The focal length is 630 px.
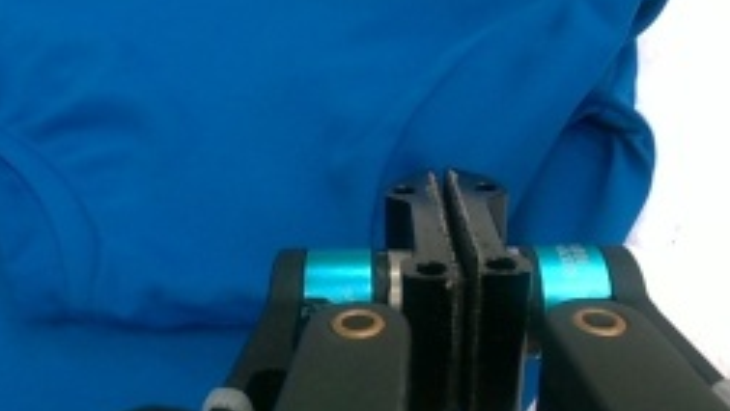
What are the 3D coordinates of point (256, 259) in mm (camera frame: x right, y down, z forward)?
(-24, 12, 141)

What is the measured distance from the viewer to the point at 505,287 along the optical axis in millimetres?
83

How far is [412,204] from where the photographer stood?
0.10m

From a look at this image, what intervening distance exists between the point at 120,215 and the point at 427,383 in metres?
0.10

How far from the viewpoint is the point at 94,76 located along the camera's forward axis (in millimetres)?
187

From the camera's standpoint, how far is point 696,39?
0.526ft

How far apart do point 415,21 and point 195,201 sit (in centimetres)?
7.7

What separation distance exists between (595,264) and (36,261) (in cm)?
12.6

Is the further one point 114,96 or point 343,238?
point 114,96

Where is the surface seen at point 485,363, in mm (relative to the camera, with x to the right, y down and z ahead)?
(17, 22, 87)

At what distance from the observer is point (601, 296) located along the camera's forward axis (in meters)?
0.08

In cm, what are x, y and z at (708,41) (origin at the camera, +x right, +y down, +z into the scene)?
(8.7, -4.1, 15.9)

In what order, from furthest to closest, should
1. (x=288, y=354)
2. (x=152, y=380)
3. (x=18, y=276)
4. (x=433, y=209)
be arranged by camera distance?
(x=18, y=276)
(x=152, y=380)
(x=433, y=209)
(x=288, y=354)

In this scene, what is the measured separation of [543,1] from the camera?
163 millimetres

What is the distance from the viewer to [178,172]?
6.48 inches

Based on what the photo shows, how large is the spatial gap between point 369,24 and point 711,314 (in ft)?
0.38

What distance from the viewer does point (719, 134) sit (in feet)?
0.47

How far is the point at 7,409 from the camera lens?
0.434ft

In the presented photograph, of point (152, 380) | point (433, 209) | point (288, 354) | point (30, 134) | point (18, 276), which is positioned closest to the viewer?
point (288, 354)

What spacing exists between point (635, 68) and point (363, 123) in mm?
70

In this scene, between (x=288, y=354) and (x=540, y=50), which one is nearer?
(x=288, y=354)

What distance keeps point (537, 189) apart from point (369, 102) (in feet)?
0.17
